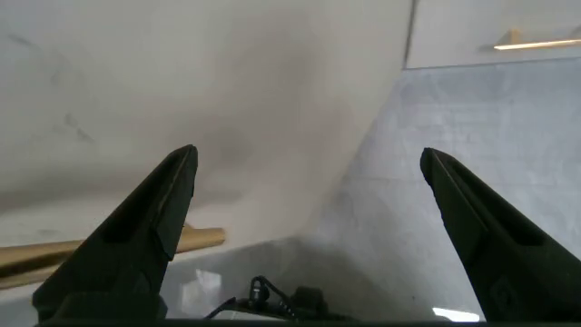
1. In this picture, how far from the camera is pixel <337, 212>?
73.7 cm
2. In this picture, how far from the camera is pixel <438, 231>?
66.3 cm
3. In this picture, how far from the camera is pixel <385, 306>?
67.3 cm
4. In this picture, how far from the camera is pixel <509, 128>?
64.6 cm
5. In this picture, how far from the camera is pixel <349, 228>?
72.3 cm
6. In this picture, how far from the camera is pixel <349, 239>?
71.9 cm
